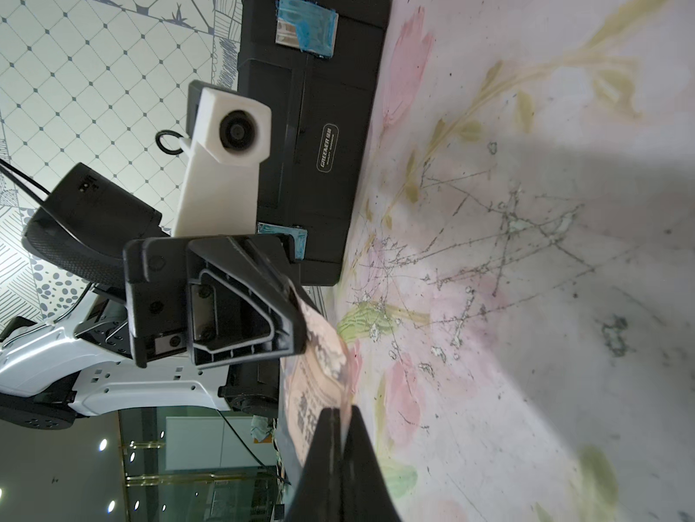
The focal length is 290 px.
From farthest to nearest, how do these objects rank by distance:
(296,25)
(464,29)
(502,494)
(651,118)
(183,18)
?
(183,18)
(296,25)
(464,29)
(502,494)
(651,118)

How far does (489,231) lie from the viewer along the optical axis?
0.566 feet

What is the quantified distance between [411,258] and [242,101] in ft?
0.567

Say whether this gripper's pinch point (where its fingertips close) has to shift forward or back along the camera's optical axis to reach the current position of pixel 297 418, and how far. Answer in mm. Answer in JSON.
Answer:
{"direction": "forward", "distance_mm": 24}

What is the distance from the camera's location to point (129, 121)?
1.686 feet

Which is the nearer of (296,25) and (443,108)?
(443,108)

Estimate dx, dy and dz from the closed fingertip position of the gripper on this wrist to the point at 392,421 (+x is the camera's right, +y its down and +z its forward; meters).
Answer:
(0.042, 0.083, 0.165)

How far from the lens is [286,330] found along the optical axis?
11.9 cm

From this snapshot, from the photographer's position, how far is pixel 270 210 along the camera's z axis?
0.409 metres

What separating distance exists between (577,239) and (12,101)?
78.8cm

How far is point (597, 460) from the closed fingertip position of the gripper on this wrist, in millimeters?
97

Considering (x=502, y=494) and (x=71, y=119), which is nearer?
(x=502, y=494)

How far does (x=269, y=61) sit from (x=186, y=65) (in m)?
0.265

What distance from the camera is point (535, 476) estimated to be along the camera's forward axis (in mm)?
133

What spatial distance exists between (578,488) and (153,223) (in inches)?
10.78

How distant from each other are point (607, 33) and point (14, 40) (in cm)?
75.2

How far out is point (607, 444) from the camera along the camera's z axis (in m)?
0.108

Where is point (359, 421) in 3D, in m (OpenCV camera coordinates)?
(0.003, 0.043, 0.085)

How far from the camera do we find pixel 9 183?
517mm

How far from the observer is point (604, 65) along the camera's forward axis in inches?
4.75

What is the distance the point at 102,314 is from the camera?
0.890 ft

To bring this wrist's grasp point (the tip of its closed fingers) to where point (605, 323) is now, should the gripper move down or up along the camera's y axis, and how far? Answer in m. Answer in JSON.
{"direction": "up", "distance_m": 0.027}

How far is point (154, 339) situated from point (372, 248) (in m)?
0.246

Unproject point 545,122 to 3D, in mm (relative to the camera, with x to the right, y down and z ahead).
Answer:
(96, -63, 144)

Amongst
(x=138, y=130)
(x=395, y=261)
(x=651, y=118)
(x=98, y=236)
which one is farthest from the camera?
(x=138, y=130)

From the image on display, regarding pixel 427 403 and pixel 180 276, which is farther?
pixel 427 403

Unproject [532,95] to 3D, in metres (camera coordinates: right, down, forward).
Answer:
(0.095, -0.079, 0.152)
